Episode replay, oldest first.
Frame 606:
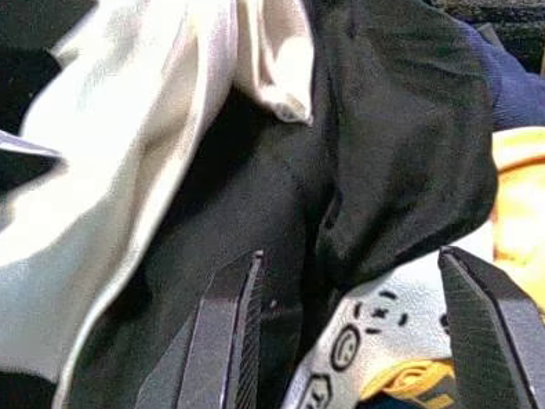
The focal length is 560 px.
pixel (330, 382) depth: 17.8 cm.
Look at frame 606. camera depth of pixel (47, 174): 16.0 cm.
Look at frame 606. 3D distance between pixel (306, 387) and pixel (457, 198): 7.5 cm.
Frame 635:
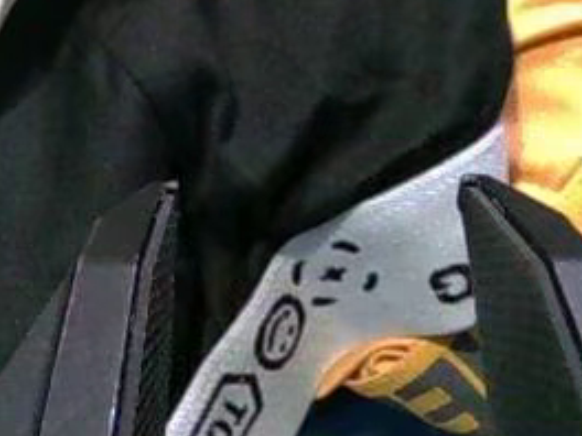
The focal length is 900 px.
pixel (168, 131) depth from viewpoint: 16.4 cm.
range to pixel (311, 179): 17.4 cm.
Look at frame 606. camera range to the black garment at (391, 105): 18.0 cm.
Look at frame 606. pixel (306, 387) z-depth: 17.5 cm.
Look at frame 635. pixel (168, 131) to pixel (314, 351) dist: 5.9 cm.
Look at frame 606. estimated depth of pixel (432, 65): 18.4 cm.
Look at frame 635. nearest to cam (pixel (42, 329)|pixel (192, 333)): Pixel (42, 329).
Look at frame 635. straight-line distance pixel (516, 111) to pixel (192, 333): 8.9 cm.
